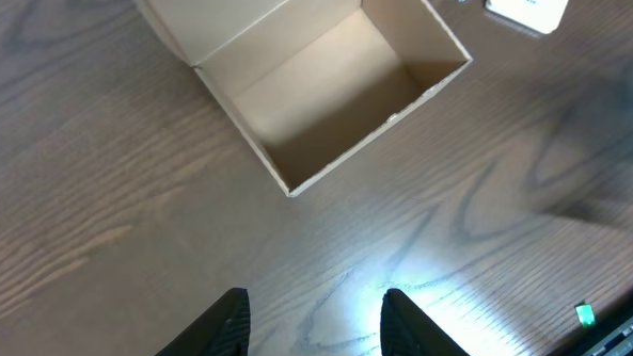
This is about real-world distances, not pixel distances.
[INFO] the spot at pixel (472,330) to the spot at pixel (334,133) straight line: 26.2 centimeters.
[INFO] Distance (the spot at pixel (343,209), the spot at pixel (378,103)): 12.4 centimeters.
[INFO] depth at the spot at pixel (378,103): 38.8 centimeters.
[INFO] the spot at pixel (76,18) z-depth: 39.4 centimeters.
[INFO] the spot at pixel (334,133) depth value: 38.6 centimeters.
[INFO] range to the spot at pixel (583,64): 39.2 centimeters.
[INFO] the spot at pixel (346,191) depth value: 38.2 centimeters.
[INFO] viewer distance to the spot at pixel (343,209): 38.1 centimeters.
